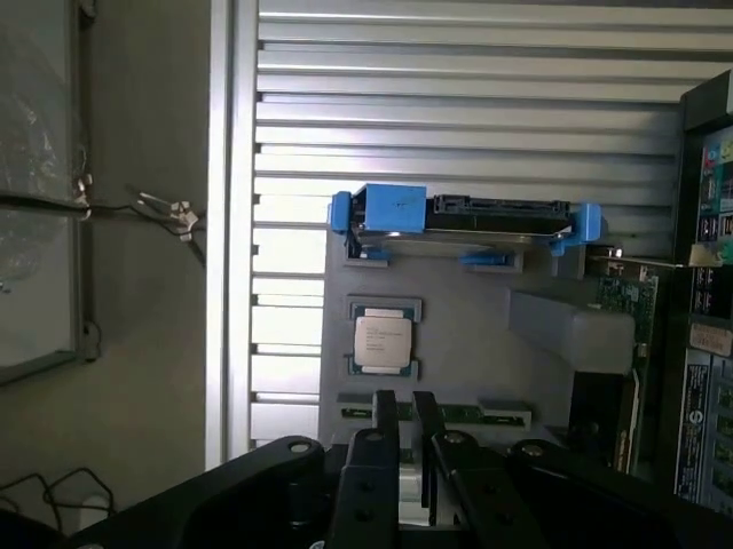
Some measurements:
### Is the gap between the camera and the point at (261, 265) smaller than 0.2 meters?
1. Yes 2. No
2

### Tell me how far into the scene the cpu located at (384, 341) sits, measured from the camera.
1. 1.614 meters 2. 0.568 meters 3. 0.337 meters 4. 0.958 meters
3

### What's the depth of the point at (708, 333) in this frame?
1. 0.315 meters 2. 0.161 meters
1

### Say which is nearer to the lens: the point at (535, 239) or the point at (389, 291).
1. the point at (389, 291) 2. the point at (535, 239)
2

